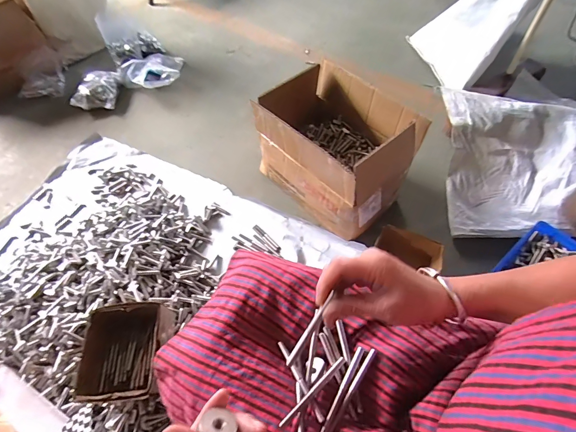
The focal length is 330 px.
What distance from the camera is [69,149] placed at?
1.112m

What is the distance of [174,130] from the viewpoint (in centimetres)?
112.2

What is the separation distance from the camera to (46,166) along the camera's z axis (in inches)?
41.93

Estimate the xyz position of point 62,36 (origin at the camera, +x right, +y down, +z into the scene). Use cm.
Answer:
(-93.8, -74.4, 138.5)

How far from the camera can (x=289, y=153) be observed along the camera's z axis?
80.5cm

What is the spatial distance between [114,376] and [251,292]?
401mm

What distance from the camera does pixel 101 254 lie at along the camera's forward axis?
795mm

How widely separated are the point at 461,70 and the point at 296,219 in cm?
89.5

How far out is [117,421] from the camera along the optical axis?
627 millimetres

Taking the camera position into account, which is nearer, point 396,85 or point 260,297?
point 260,297

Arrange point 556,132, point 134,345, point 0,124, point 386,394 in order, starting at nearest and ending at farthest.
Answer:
1. point 386,394
2. point 134,345
3. point 556,132
4. point 0,124

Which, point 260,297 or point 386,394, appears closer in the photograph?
point 386,394

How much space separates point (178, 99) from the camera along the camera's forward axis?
1279mm

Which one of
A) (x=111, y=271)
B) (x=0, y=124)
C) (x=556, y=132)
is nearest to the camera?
(x=111, y=271)

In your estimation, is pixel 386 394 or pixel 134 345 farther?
pixel 134 345

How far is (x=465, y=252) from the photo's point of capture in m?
0.877

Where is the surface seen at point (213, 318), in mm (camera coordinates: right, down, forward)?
(-87, 121, 395)

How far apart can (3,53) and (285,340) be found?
1528 mm

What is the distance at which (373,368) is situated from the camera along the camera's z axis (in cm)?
36.2

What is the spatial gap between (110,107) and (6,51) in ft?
1.490

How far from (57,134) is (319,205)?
3.239 ft

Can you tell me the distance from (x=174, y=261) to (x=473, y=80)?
1141 mm

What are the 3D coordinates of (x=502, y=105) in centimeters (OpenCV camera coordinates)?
(64.7, -33.5, 99.5)
